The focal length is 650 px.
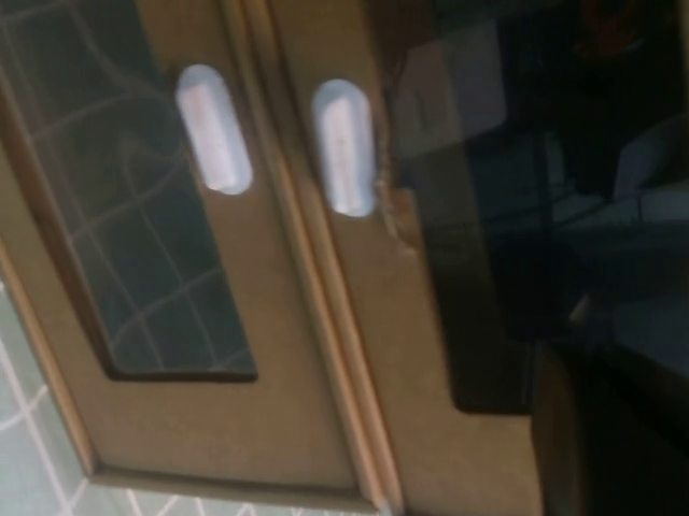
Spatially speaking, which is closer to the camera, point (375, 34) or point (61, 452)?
point (375, 34)

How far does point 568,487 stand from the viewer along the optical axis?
0.099 m

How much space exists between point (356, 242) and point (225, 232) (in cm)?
4.7

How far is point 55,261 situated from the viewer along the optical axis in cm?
26.0

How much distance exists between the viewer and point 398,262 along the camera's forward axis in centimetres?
20.3

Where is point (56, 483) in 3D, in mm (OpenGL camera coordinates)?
(-125, -98, -295)

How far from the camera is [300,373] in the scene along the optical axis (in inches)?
9.03

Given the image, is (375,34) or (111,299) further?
(111,299)

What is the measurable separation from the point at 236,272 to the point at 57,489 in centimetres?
15.1

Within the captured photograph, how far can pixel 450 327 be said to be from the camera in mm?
205

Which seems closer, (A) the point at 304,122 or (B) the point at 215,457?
(A) the point at 304,122

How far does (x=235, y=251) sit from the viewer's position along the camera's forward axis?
0.222 meters

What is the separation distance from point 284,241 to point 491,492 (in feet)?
0.357

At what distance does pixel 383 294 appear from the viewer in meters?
0.208

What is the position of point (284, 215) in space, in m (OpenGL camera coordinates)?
(-0.016, 0.016, -0.208)

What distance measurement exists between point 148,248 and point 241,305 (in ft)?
0.138

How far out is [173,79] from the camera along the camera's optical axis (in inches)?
8.10

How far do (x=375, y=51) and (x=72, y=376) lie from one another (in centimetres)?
19.1

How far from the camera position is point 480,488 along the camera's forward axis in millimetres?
220

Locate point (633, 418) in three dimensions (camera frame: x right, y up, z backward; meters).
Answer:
(0.039, -0.020, -0.086)

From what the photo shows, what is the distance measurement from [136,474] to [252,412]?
0.261 ft
